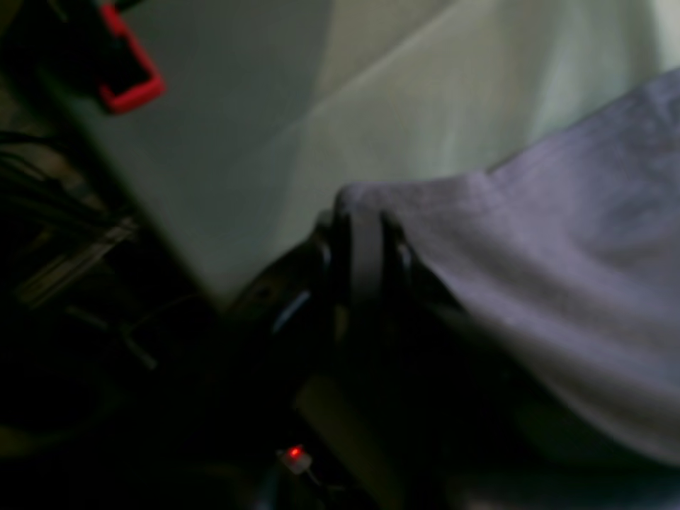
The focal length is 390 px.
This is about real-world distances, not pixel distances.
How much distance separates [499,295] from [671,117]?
0.542 feet

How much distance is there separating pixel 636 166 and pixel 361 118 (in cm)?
16.2

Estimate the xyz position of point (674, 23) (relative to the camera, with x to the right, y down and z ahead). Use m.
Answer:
(0.221, -0.153, 0.245)

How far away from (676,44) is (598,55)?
6.0 cm

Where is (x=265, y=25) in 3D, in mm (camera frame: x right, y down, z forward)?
(-41, -127, 215)

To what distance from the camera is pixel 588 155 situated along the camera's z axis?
0.712 ft

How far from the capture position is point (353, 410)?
16.4 cm

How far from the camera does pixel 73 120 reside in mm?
194

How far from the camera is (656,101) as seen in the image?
228 millimetres

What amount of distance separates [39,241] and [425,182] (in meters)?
0.971

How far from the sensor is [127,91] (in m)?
0.192

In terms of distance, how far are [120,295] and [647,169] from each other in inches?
36.59

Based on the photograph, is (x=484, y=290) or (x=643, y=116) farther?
(x=643, y=116)

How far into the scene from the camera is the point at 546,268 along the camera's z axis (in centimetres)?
18.8

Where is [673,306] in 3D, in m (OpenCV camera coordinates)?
(0.181, 0.028, 0.202)

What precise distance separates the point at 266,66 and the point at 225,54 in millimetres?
23

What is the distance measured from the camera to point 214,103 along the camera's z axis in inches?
7.97

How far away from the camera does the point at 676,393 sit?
0.602 feet

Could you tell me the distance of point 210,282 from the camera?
0.601 feet

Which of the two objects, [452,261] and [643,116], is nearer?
[452,261]
